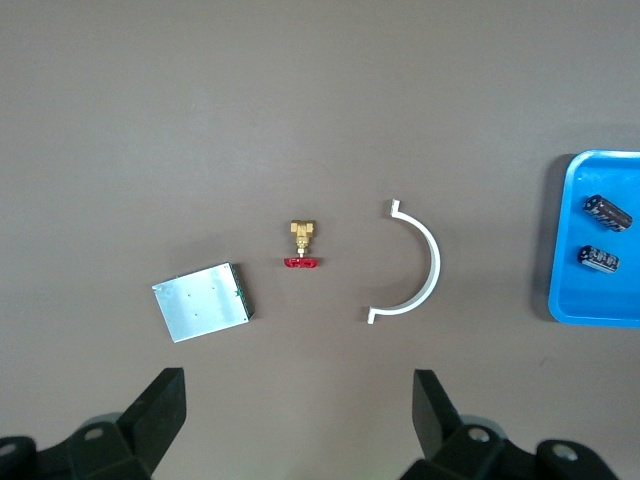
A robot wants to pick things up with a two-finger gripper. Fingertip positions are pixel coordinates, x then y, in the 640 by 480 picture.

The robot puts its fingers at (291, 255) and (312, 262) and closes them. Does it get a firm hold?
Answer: No

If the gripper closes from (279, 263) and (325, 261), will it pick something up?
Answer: Yes

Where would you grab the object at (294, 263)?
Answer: [[301, 269], [302, 248]]

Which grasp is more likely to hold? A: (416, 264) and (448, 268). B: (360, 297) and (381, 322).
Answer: A

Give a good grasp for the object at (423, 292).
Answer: [[421, 268], [441, 272]]

